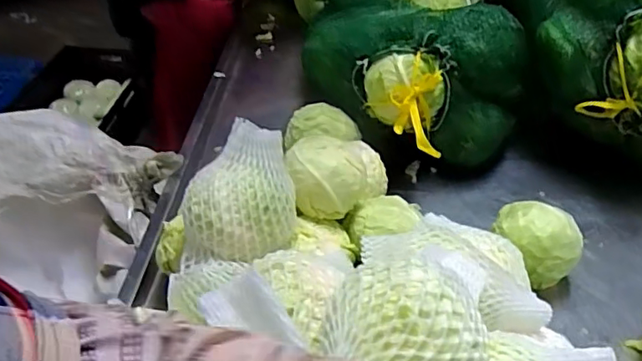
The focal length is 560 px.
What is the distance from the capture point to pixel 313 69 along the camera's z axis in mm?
869

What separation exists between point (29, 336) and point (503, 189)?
768mm

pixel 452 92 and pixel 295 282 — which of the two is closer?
pixel 295 282

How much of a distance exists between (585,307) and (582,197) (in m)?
0.220

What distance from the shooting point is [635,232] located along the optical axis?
0.825 metres

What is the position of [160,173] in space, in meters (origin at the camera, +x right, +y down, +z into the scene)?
(-0.235, -0.010, 0.824)

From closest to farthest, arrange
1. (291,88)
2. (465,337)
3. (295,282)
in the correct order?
1. (465,337)
2. (295,282)
3. (291,88)

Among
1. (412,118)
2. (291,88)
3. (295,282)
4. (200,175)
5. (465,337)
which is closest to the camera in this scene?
(465,337)

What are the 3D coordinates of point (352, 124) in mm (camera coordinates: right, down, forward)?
(49, -88, 869)

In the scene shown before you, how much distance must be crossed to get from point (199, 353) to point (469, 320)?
0.706 ft

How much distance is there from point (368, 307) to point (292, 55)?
779mm

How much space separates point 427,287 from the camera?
432mm

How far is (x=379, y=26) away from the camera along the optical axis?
0.832 metres

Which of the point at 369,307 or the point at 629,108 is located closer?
the point at 369,307

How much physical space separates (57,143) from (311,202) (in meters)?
0.398

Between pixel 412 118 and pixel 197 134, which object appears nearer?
pixel 412 118

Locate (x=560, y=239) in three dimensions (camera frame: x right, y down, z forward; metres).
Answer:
(0.293, 0.072, 0.686)

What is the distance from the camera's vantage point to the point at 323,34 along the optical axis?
850 mm

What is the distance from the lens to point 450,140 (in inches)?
33.85

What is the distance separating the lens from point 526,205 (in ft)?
2.376

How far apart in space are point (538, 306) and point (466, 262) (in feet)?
0.374

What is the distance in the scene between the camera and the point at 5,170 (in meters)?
0.780

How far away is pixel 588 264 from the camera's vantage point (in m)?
0.773
